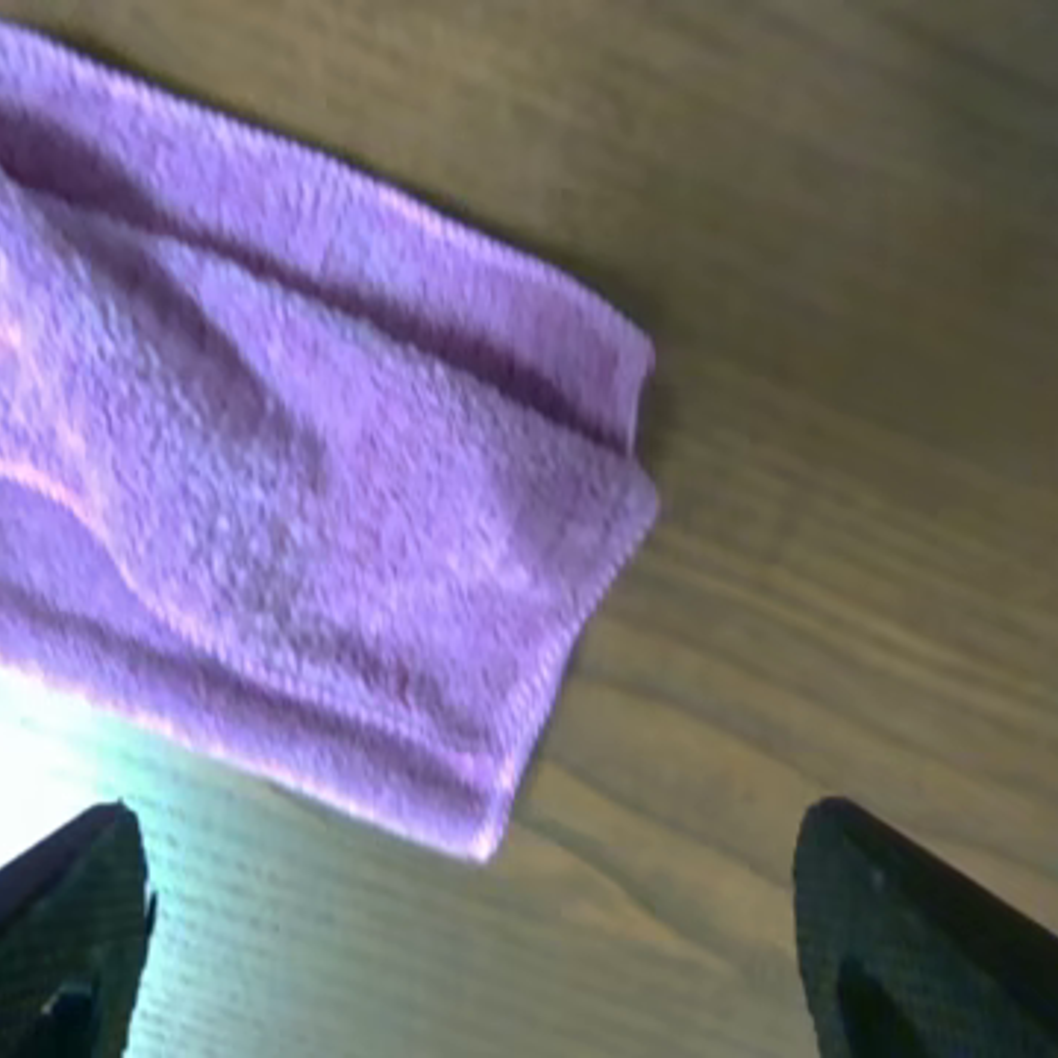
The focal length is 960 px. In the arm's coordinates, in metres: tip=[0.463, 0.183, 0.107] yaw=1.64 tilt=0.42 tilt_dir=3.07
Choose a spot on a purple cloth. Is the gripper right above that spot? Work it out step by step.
Purple cloth: at (1, 342)
Where the gripper would land: (428, 682)
Offset right in the image ~ -0.084 m
Offset up in the image ~ 0.069 m
Image right, in the arm's axes = (cos(yaw), sin(yaw)) = (cos(1.64), sin(1.64)) = (-0.069, 0.998)
Image up, in the arm's axes = (-sin(yaw), cos(yaw)) = (-0.998, -0.069)
Move = offset right * image right + offset up * image up = -0.084 * (-0.069, 0.998) + 0.069 * (-0.998, -0.069) = (-0.063, -0.089) m
Goal = tip + move = (0.463, 0.183) + (-0.063, -0.089) = (0.400, 0.094) m
Length of the move = sqrt((-0.063)**2 + (-0.089)**2) = 0.109 m
Lined up (within 0.02 m)? 0.109 >= 0.02, so no
